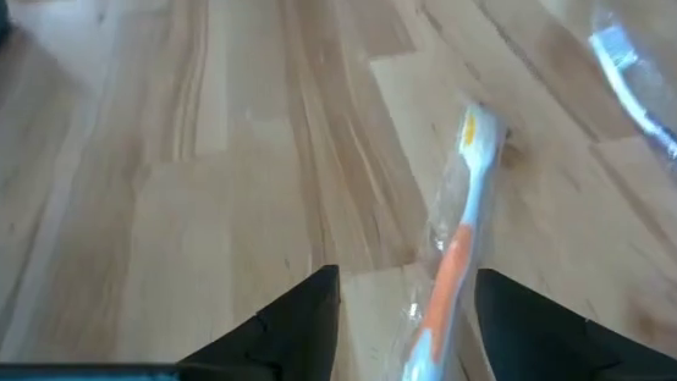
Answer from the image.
Query: How much more forward travel do the fingers need to be level with the toothbrush at pixel (423, 371), in centimeters?
Result: 1.7 centimeters
Query: teleop check: sideways distance from claw to the toothbrush at pixel (423, 371), in centimeters?
Result: 0.8 centimeters to the right
